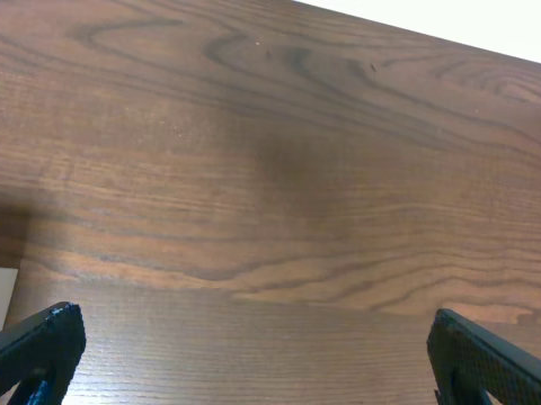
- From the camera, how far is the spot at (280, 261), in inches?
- I'd estimate 14.6 in.
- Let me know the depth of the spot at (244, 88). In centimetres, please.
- Depth: 40.2 cm.
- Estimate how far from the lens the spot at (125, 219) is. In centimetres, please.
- I'd estimate 34.1 cm.
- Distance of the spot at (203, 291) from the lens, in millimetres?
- Its depth is about 345 mm.
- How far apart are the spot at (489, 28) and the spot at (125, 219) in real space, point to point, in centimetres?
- It's about 49.3 cm.
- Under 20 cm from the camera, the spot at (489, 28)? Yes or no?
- no
